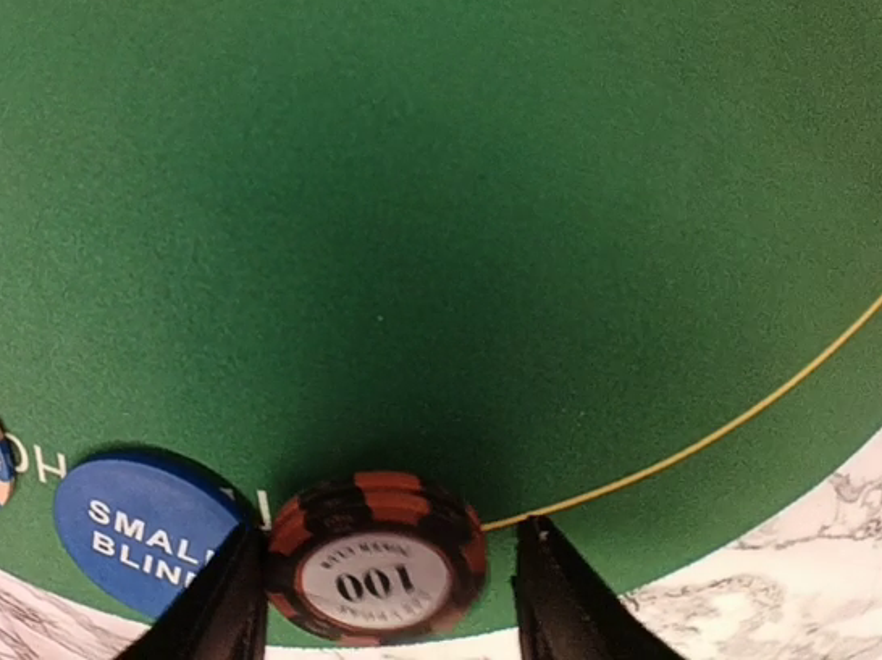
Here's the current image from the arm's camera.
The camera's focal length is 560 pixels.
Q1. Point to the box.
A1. I'd need a view that shows the box, and this one doesn't.

